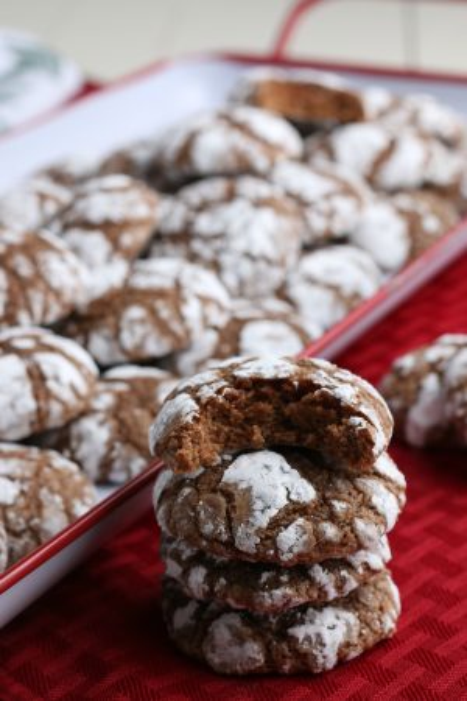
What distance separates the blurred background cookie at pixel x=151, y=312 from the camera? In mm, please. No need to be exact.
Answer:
~597 millimeters
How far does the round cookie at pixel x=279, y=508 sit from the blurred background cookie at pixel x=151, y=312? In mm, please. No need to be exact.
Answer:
~170 millimeters
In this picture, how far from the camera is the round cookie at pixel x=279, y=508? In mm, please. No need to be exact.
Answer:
~440 millimeters
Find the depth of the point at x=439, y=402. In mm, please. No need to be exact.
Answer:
~563 millimeters
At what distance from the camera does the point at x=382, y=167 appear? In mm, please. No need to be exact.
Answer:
~728 millimeters
